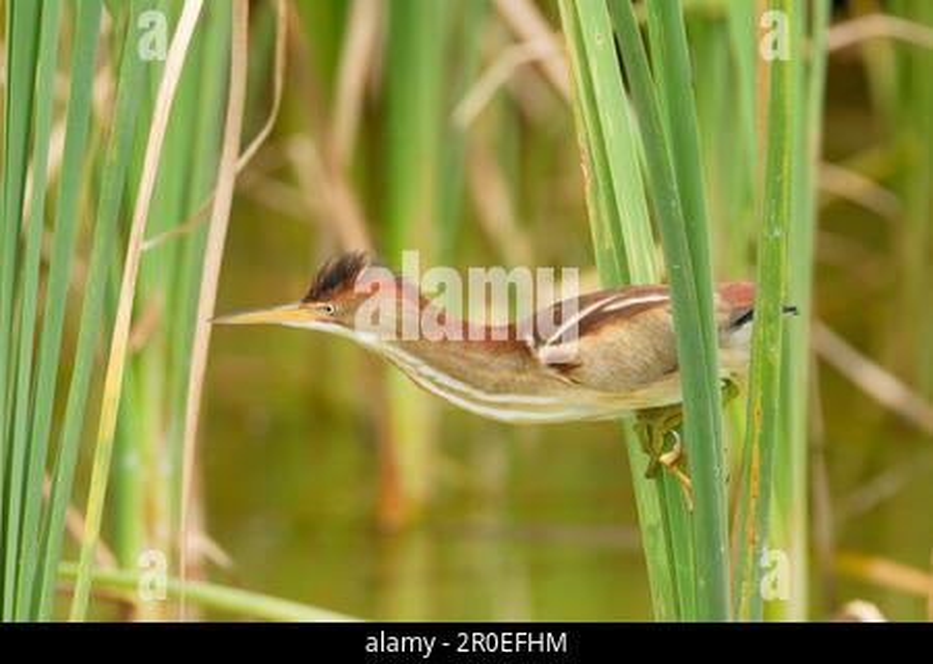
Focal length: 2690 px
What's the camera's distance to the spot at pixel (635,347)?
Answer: Roughly 1.31 m
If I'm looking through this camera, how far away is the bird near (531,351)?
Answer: Roughly 1.32 m
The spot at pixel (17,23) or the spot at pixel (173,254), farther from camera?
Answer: The spot at pixel (173,254)
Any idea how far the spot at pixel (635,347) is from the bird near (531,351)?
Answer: Roughly 0.05 m
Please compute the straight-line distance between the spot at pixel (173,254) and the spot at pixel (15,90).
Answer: Roughly 0.51 m
